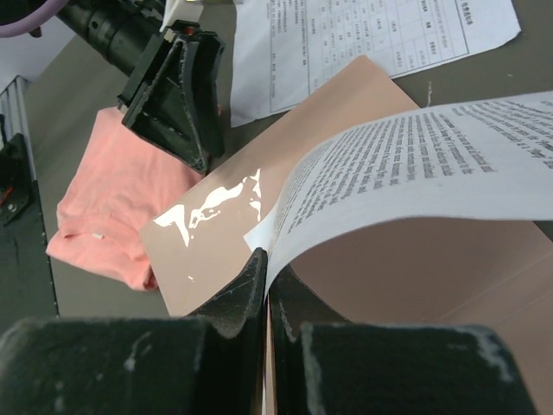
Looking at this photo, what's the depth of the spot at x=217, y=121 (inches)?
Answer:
14.4
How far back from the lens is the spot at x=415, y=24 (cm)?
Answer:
33.7
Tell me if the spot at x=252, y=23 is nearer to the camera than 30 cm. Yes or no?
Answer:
No.
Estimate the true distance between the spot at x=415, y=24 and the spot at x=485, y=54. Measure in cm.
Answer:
7.9
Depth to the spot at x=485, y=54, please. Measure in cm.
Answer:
29.6
